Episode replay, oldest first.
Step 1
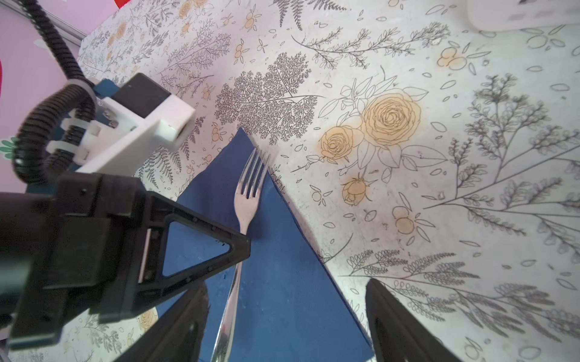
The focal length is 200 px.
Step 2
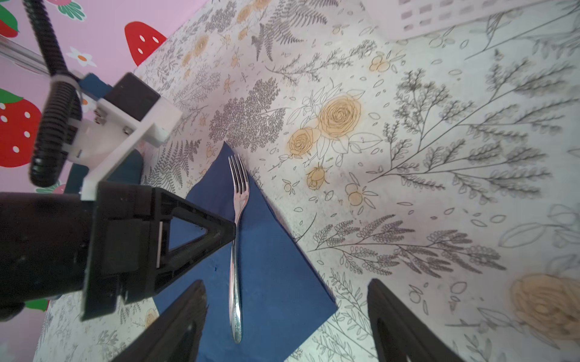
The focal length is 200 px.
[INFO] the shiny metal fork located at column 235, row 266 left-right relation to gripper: left
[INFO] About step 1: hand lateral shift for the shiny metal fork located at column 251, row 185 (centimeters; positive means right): -3.2
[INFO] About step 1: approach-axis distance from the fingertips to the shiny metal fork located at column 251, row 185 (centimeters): 10.8
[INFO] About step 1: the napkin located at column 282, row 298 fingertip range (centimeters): 7.9
